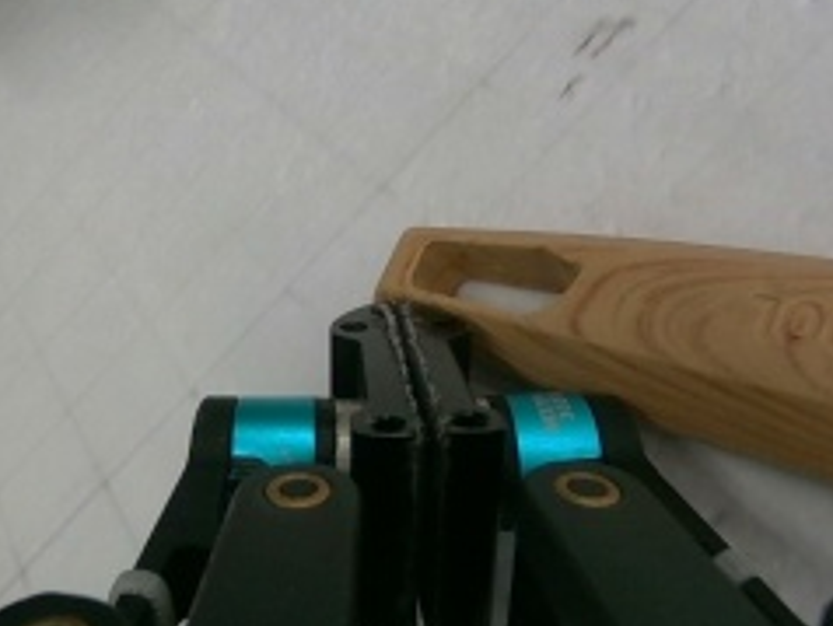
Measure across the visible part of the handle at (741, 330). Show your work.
Physical span ≈ 2.2 cm
Edges: (709, 440), (764, 251)
Span in the image = sqrt((764 - 709)^2 + (440 - 251)^2) = 197 px
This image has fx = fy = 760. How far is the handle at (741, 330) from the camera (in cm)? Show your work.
Distance = focal length * physical span / span in the image = 760 * 2.2 / 197 = 8.5 cm
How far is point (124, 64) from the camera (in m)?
0.186
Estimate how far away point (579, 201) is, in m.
0.109
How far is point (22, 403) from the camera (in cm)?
15.9
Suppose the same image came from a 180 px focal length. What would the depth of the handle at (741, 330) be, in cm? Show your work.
Distance = focal length * physical span / span in the image = 180 * 2.2 / 197 = 2.0 cm
